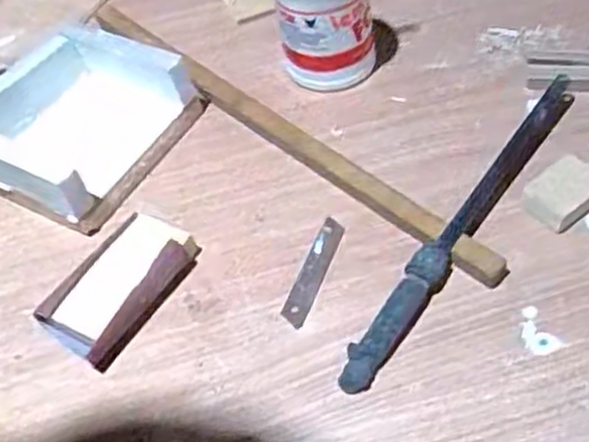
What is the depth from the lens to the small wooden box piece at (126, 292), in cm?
50.7
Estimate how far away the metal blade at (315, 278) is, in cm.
51.4
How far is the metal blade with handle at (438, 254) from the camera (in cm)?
51.9
